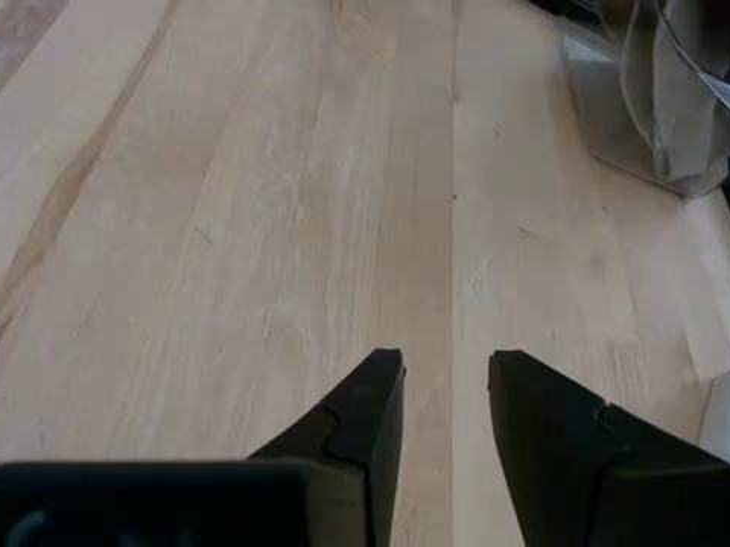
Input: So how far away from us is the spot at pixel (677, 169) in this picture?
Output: 41.2 cm
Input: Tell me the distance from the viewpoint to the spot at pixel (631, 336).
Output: 31.3 cm
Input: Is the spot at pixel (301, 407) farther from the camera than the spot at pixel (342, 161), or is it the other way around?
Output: The spot at pixel (342, 161)
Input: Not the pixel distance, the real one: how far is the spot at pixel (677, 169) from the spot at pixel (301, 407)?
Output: 39.0 cm
